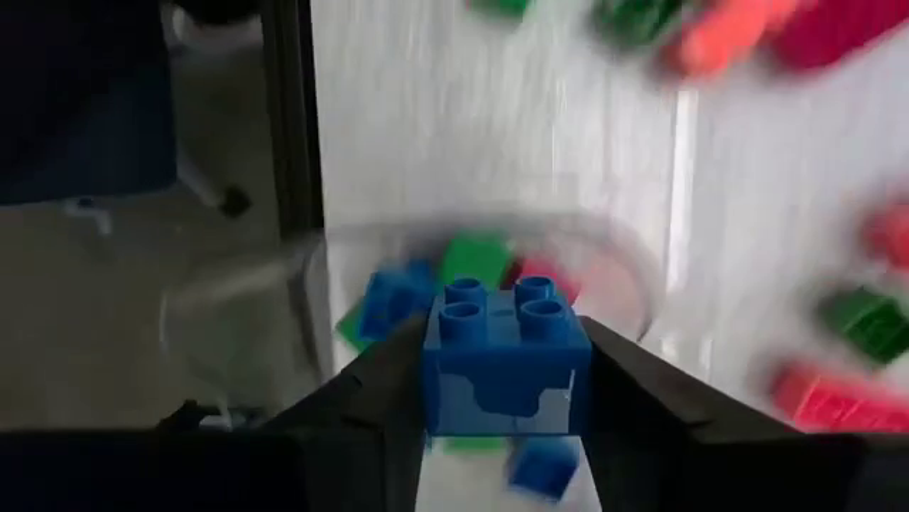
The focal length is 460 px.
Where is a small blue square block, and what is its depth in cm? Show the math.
Position in the image: (506, 343)
Opposite edges: (422, 357), (589, 354)
Size in the image = sqrt((589 - 422)^2 + (357 - 354)^2) = 167 px
True size: about 2.9 cm
Distance = focal length * true size / size in the image = 460 * 2.9 / 167 = 8.0 cm
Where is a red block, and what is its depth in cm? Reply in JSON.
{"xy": [831, 403], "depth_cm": 23.9}
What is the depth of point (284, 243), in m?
0.258
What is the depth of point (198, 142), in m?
1.033
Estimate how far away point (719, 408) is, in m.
0.063
